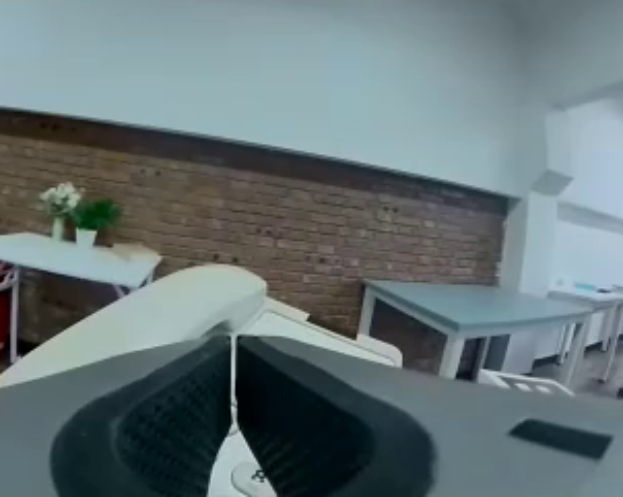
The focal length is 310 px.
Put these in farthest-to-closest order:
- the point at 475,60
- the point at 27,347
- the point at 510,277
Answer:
the point at 510,277 > the point at 475,60 > the point at 27,347

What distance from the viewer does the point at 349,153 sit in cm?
173.1

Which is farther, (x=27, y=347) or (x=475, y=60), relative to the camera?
(x=475, y=60)

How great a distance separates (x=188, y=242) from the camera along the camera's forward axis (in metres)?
1.603

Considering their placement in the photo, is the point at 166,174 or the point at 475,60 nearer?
the point at 166,174

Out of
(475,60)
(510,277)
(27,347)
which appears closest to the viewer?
(27,347)

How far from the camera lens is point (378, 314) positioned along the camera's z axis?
2.055 metres

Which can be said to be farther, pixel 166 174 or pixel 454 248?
pixel 454 248

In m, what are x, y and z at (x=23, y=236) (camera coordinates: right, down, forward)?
(-1.445, 0.003, 1.173)

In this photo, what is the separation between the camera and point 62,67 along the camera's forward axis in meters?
1.104

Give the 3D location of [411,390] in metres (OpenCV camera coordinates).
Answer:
(0.026, 0.037, 0.081)

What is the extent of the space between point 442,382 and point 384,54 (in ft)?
6.948

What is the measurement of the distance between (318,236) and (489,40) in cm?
208.5

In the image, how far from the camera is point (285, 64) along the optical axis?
60.59 inches

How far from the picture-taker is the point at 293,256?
1.816 meters

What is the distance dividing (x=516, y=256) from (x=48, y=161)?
127.36 inches

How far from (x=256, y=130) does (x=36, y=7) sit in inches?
60.38

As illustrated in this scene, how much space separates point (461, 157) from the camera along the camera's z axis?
202.5 centimetres

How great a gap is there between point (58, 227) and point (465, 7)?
3.189m

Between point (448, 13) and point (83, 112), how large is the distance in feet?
8.429

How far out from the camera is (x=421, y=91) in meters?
1.869

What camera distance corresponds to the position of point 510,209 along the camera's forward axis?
7.837ft

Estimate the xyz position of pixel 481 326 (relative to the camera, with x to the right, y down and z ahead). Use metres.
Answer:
(0.711, 0.338, 1.303)
